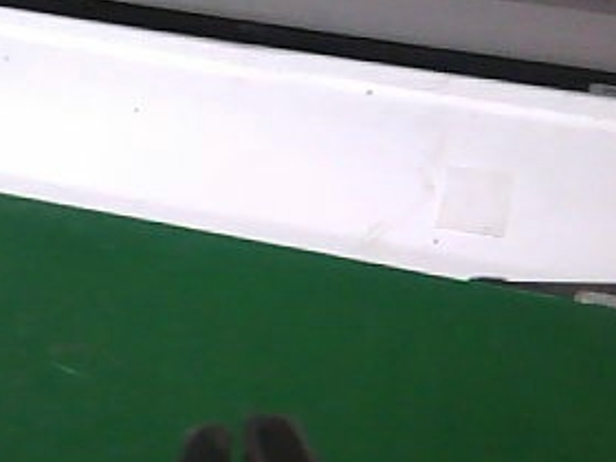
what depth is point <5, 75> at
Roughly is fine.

0.56 metres

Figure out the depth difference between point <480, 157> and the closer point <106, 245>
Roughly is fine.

0.13 metres

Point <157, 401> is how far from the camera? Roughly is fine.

0.34 metres

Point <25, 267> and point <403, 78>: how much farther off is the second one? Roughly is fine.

0.18 metres

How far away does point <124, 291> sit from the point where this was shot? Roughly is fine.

0.37 metres

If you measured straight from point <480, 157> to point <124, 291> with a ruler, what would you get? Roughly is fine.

0.21 metres

